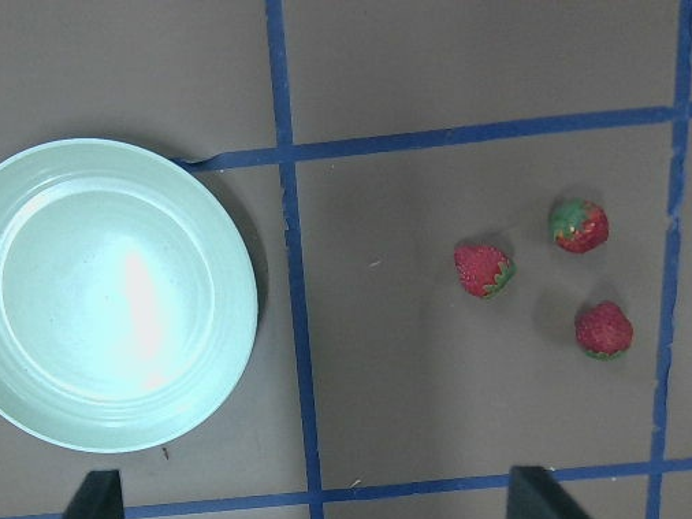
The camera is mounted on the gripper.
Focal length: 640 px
find the forward offset of the plate seen at <97, 290> from the fingertips along the tool axis
255 millimetres.
Break down the path from the hand to the strawberry seen at <486, 267> into its three gripper-frame parts.
The fingertips need to go 114 millimetres to the right, 27 millimetres up and 236 millimetres forward.
Estimate the left/right move needed to align the gripper with the plate seen at <97, 290>.
About 126 millimetres to the left.
